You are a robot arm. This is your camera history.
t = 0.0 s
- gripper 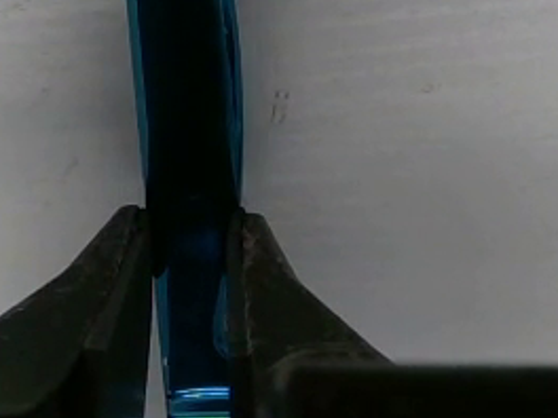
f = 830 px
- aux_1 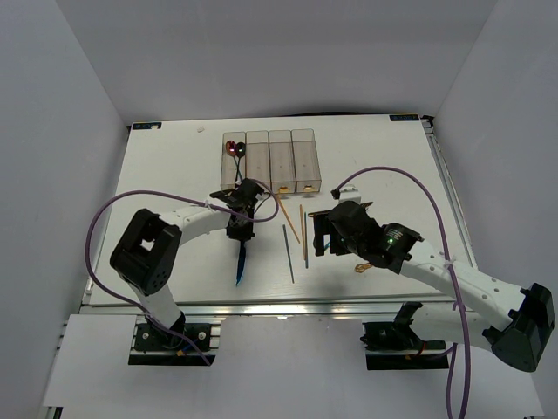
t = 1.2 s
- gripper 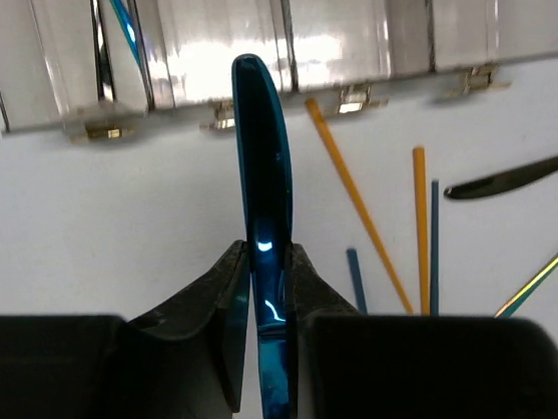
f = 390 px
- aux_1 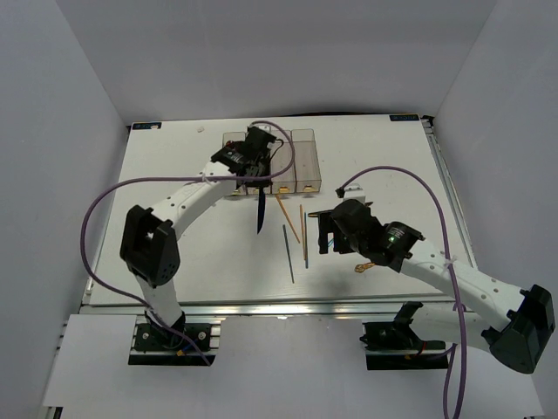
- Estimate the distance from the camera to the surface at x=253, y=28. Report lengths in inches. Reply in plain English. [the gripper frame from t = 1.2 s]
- About 10.4 in.
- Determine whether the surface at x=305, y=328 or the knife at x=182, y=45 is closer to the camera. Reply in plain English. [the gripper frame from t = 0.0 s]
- The surface at x=305, y=328 is nearer the lens.
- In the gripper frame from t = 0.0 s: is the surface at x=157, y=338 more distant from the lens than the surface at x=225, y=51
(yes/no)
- yes
